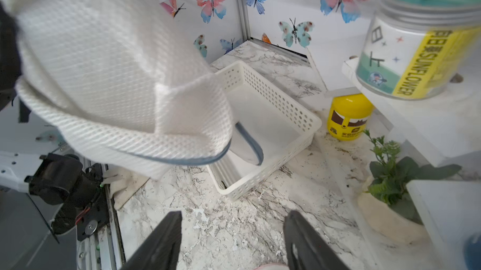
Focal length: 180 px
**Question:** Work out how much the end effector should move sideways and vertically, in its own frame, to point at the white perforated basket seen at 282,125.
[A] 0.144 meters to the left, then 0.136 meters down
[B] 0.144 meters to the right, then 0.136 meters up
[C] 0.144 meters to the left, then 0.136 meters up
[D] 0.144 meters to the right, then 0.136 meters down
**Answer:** D

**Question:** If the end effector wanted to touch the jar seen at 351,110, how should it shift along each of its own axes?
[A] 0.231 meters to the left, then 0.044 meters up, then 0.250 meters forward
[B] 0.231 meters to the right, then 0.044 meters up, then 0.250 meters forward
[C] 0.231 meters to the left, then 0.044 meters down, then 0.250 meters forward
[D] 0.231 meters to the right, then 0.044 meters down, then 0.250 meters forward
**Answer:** D

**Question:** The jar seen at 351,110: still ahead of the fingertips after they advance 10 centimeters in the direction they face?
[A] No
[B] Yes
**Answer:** B

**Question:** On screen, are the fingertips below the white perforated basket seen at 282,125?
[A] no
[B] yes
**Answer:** B

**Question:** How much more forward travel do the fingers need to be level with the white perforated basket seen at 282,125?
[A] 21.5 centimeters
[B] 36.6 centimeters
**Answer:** B

